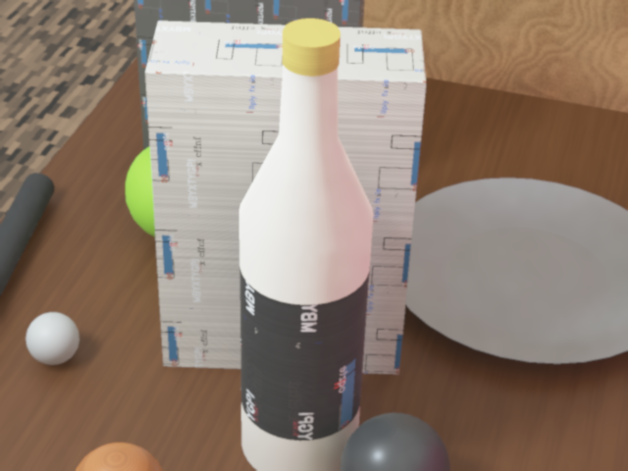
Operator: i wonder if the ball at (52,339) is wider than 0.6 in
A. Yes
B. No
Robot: A. Yes
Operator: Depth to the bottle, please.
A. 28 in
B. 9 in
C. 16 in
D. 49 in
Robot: A. 28 in
